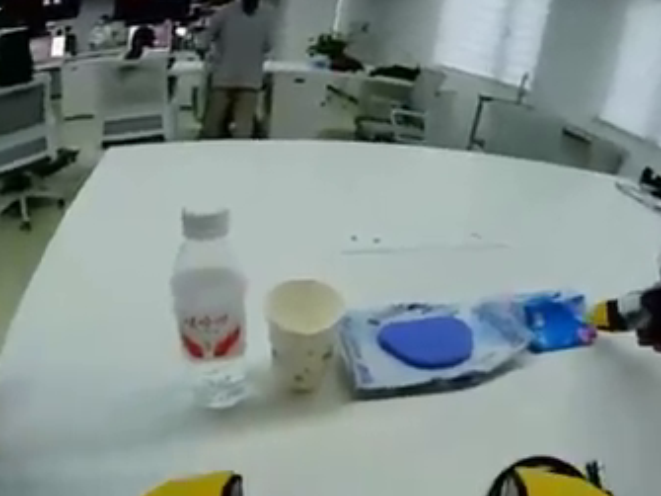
What's your best estimate of how long the paper cup is? No need to be exact. 96 mm.
From this photo, how wide is the paper cup? No need to be exact. 56 mm.
